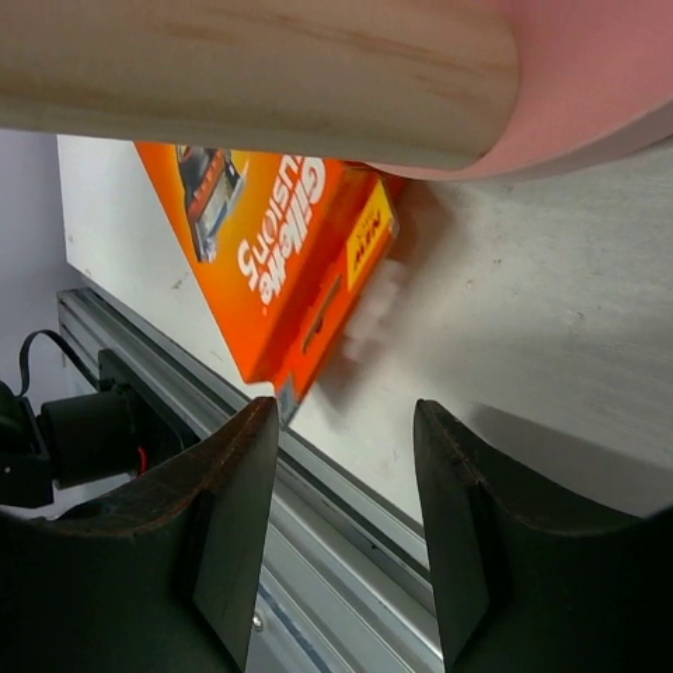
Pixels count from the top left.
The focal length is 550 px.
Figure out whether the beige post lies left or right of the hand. right
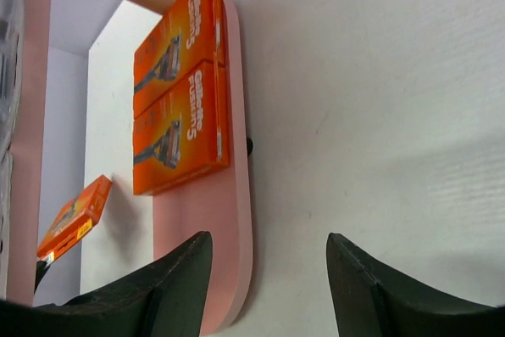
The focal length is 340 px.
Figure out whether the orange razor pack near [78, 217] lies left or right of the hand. left
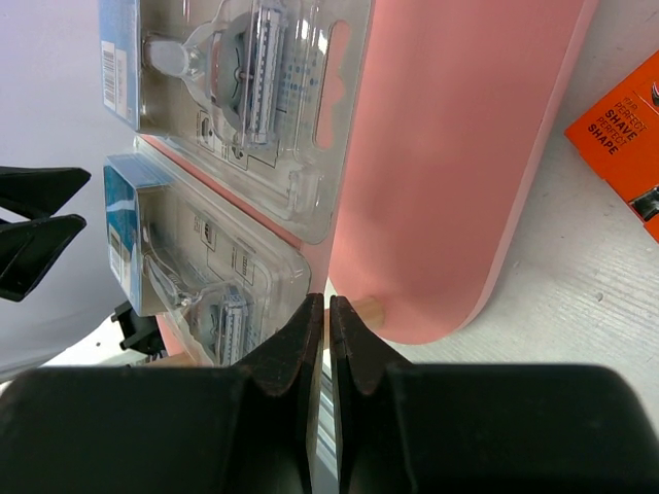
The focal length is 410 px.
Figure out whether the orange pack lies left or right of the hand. right
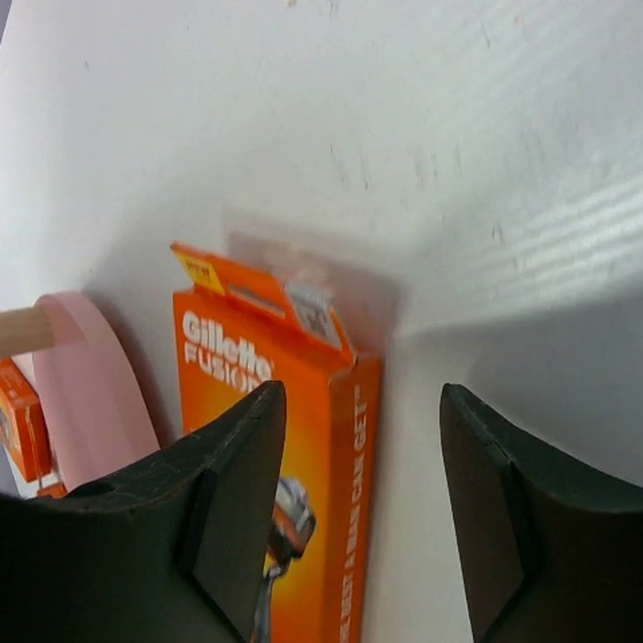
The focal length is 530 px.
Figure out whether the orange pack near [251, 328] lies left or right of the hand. left
